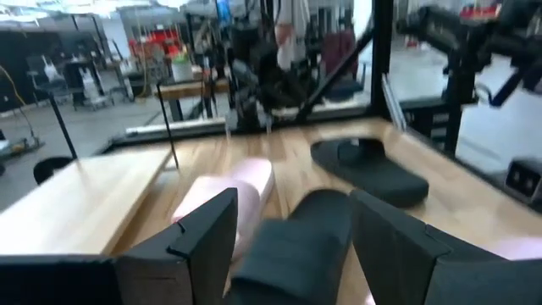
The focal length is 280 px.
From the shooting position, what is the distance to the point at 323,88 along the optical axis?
0.724m

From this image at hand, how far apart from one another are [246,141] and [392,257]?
0.638m

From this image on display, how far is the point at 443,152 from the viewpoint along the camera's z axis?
0.530 meters

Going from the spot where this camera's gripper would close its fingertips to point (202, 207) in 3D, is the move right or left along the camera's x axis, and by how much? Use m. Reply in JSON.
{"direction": "left", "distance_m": 0.032}

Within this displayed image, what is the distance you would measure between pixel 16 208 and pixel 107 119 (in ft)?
15.838

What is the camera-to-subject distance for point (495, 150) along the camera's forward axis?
246.2cm

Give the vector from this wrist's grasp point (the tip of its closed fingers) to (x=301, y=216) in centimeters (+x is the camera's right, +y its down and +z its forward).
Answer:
(2.6, 5.8, 23.4)

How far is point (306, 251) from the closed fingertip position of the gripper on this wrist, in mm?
157

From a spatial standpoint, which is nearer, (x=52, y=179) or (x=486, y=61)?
(x=52, y=179)

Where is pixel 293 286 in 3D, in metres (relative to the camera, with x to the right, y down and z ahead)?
(0.017, 0.110, 0.227)

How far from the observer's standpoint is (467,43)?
28.10 inches

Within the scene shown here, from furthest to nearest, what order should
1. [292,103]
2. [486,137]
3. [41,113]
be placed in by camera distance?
[41,113] → [486,137] → [292,103]

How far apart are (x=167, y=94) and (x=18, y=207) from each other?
1421mm

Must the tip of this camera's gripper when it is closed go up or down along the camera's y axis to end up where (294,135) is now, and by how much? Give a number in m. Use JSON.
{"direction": "up", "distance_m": 0.068}

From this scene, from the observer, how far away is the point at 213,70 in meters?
1.801

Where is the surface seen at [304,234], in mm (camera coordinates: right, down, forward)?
(30, 76, 263)

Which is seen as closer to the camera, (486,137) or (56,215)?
(56,215)

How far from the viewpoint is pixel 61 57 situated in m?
4.336

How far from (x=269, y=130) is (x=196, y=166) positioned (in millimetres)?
232

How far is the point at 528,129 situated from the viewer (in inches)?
110.30

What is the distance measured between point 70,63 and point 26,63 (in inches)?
24.18

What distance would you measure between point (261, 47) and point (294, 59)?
0.084 meters

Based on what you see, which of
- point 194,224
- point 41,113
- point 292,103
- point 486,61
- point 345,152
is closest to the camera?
point 194,224

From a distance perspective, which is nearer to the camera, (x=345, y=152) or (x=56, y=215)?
(x=56, y=215)

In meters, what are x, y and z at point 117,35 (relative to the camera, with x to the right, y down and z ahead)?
(-2.547, -1.963, 4.454)

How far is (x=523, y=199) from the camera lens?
1.186 feet

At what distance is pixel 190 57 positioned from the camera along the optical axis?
1.924 meters
